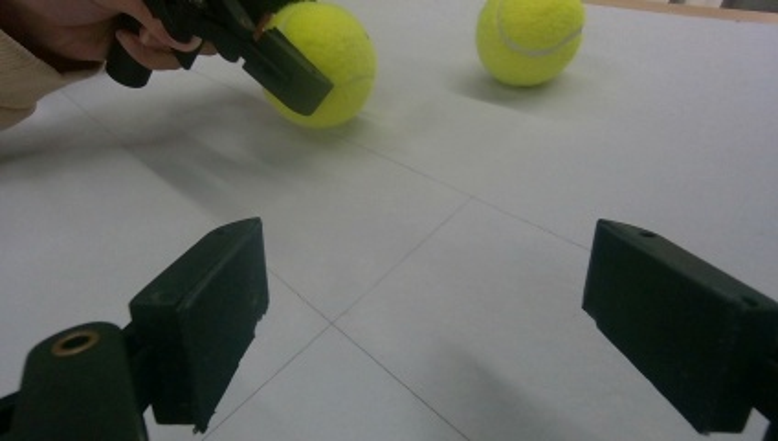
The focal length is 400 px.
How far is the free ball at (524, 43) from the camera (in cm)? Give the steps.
Physical span: about 6.2 cm
Edge pixels: (476, 43), (580, 43)
Apparent span = 580 - 476 = 104 px
Depth = focal length * physical span / apparent span = 400 * 6.2 / 104 = 23.8 cm
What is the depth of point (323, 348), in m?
0.146
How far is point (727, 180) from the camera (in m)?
0.189
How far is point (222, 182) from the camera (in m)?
0.227
